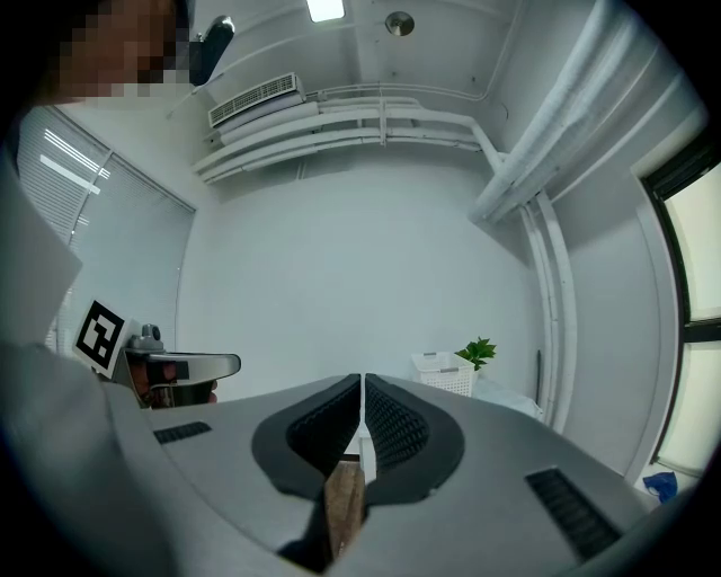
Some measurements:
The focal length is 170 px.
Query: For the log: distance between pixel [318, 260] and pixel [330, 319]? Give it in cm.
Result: Roughly 49.3 cm.
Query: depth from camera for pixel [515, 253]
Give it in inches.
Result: Roughly 48.9 in.
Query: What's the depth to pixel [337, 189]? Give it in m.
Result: Roughly 1.499 m.
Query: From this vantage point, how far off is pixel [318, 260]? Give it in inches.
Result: Roughly 54.3 in.
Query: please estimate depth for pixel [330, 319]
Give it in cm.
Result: Roughly 128.4 cm.
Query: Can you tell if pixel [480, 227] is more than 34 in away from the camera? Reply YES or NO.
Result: YES.
